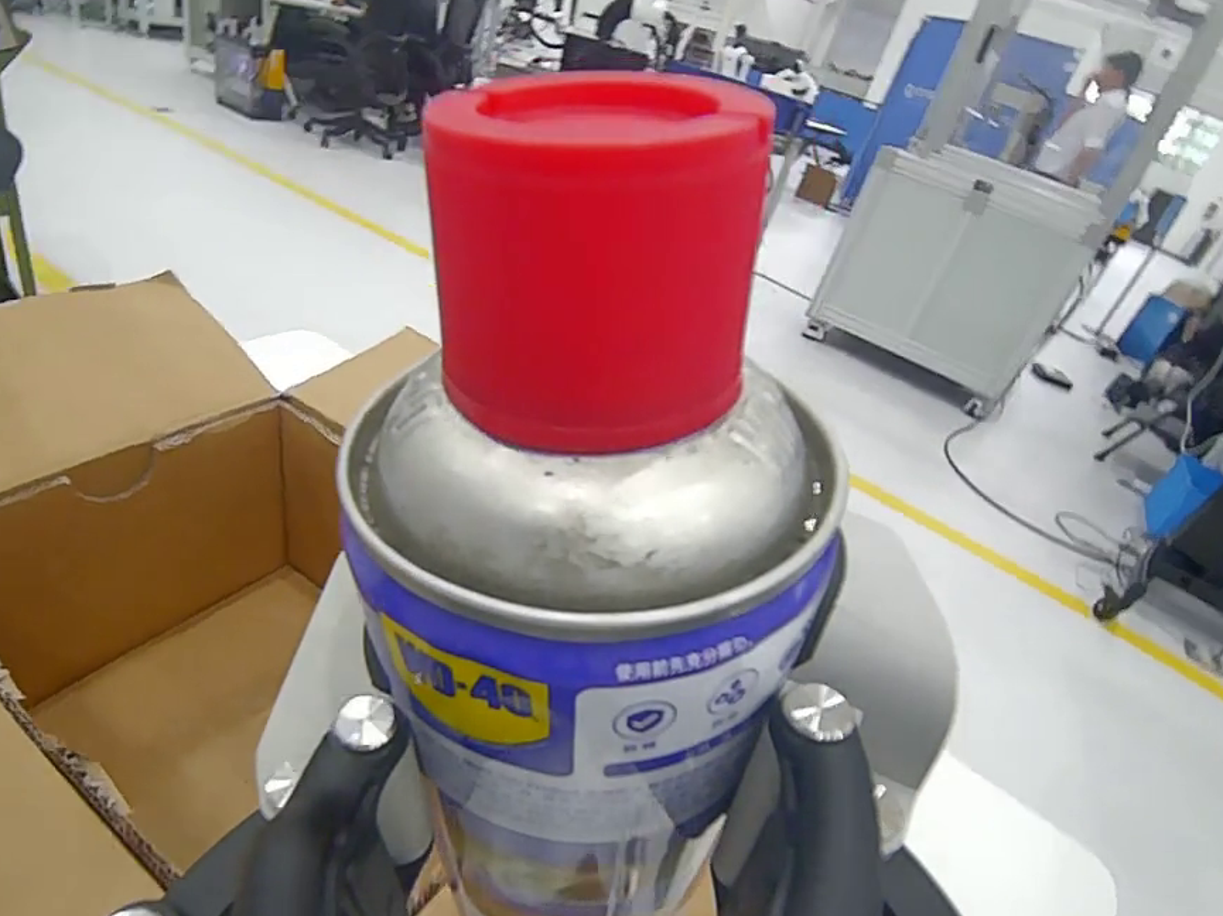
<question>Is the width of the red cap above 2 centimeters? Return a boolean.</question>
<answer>True</answer>
